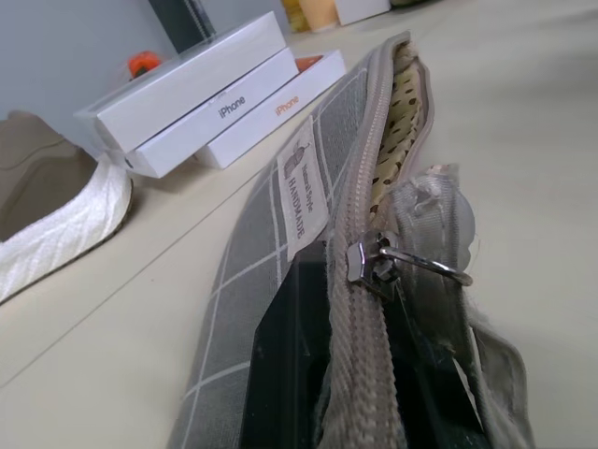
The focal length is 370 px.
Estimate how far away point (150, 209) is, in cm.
31.4
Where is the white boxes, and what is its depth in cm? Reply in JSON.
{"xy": [214, 104], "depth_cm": 30.4}
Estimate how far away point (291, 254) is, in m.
0.118
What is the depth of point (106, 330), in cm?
20.5
